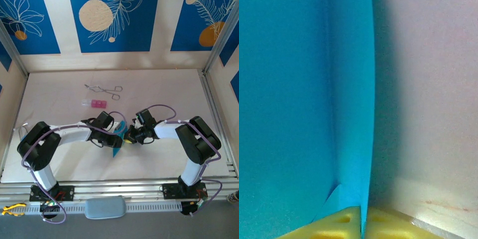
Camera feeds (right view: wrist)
The paper plane located at (253, 107) is positioned to the gripper's left.
Seen from the camera, the paper plane located at (253, 107) lies at a depth of 3.4 inches.
The vertical component of the paper plane located at (253, 107)'s offset from the gripper axis, in the wrist image, is 1.6 inches up.
